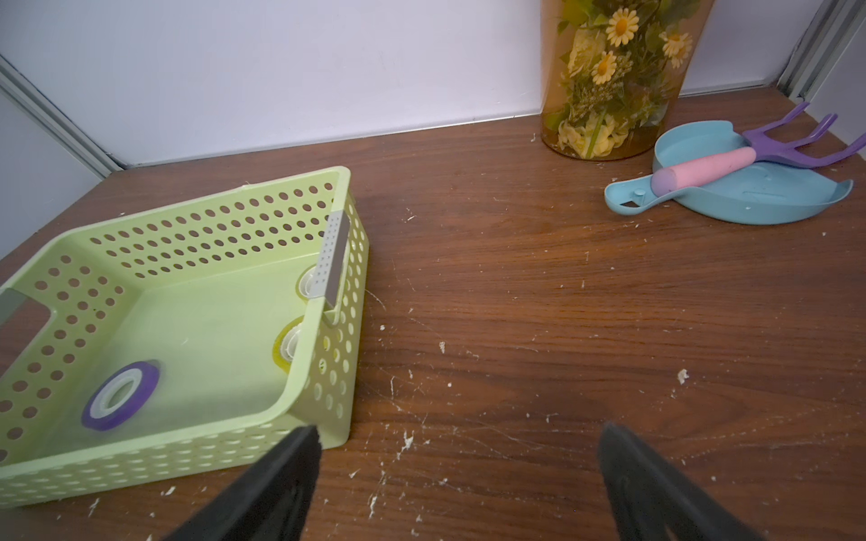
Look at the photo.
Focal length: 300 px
Input: Relative to the gripper's current aim, how far over and up or down is the blue dustpan? Tell me briefly.
Output: Just 263 millimeters to the right and 24 millimeters up.
Input: please estimate depth for the blue dustpan
Tell me briefly.
Output: Roughly 250 millimeters.
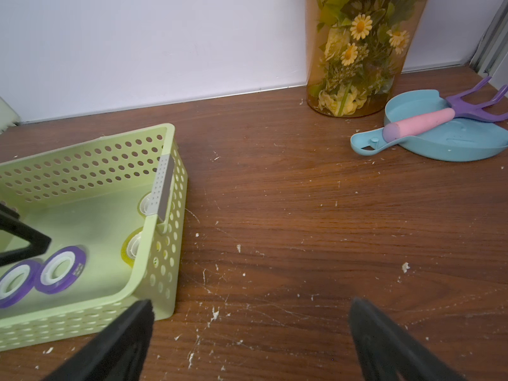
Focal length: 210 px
Input: Relative to the gripper's current aim, how far over and up or down is the blue dustpan? Tell me briefly.
Output: Just 291 millimeters to the right and 19 millimeters up.
Input: please estimate depth for the blue dustpan
Tell me briefly.
Output: Roughly 286 millimeters.
